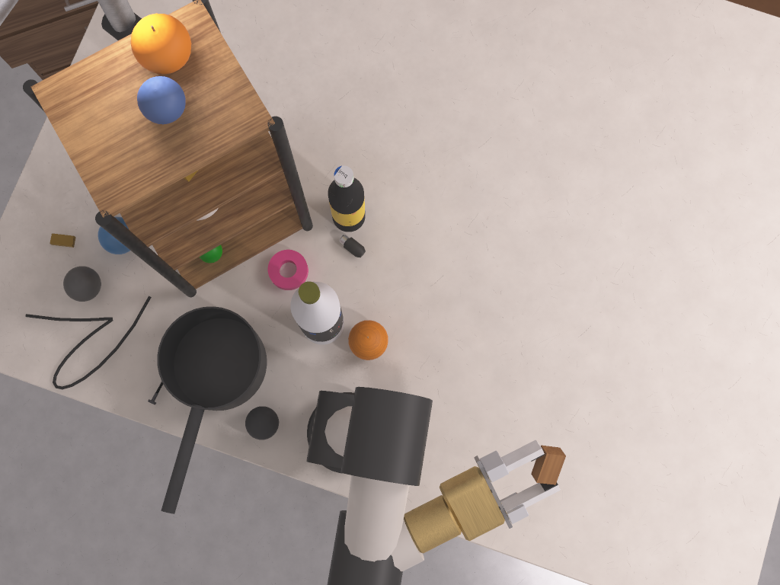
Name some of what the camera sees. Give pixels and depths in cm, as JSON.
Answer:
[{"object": "bottle", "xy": [346, 200], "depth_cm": 134.6}]

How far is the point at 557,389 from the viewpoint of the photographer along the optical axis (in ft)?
4.780

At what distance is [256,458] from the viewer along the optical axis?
1.428m

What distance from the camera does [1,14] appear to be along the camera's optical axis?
3.593 feet

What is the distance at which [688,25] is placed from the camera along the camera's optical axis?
159.0 centimetres

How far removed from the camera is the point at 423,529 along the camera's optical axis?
3.845 ft

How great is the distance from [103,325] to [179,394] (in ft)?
0.657

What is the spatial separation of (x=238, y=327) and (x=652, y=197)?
30.97 inches

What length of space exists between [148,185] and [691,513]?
1.039 meters

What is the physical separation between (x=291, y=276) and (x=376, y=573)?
54.7cm

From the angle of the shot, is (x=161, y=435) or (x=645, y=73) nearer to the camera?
(x=645, y=73)

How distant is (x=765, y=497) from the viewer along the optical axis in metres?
1.428

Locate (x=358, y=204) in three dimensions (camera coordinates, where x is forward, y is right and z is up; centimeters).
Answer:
(136.8, -5.2, 14.5)

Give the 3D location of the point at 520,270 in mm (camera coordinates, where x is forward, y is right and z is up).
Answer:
(1496, 235, 40)

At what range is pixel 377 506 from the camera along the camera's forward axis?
1.102 m

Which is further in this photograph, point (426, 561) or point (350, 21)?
point (426, 561)

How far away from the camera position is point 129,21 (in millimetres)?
1326

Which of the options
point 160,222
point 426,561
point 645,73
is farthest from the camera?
point 426,561
